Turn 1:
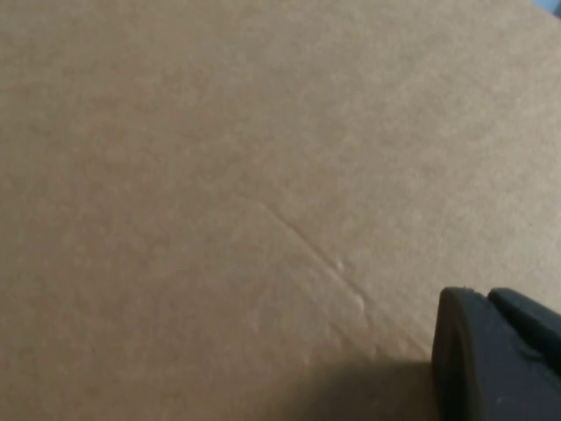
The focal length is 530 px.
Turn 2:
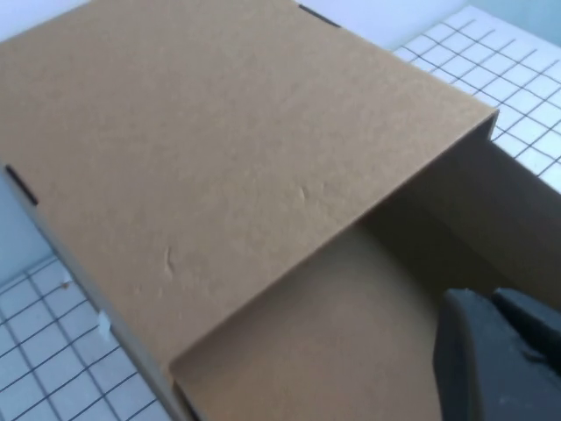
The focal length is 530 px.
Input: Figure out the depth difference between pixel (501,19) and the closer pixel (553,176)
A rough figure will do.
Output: Approx. 23 centimeters
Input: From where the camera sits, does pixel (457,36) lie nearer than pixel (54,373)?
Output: No
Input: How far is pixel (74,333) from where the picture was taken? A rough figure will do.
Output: Approx. 60 centimeters
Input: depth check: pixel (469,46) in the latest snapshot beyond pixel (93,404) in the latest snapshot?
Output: Yes
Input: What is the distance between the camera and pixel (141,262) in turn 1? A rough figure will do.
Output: Approx. 13 centimeters
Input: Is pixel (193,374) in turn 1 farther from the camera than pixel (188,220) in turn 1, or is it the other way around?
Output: Pixel (188,220) in turn 1
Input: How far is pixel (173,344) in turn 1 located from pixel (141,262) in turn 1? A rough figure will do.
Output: Approx. 2 centimeters
